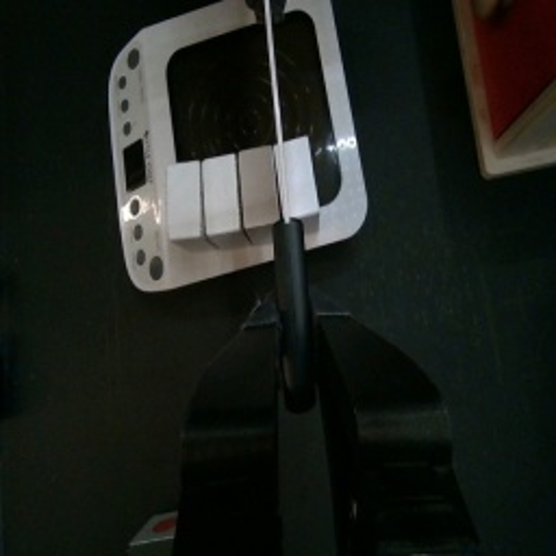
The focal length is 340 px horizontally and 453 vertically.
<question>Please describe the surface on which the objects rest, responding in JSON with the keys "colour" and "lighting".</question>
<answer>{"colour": "black or very dark", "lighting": "dim"}</answer>
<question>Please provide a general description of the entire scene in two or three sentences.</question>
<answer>A dark gripper extends from the bottom of the view and appears to hold a thin, light-coloured tool by its black end, pointing over a row of pale blocks. The blocks sit on a white appliance with rounded corners, a dark panel and a column of buttons. Part of a red object with a light border is visible at the upper right, and the surroundings are dimly lit.</answer>
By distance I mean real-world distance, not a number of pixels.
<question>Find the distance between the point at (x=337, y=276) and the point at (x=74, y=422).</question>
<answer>~22.9 cm</answer>
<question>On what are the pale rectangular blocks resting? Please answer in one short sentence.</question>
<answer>The pale blocks are resting on a white device with a dark panel and round buttons.</answer>
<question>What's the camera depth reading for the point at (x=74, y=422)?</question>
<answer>~27.4 cm</answer>
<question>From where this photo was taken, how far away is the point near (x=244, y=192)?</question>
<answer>~19.9 cm</answer>
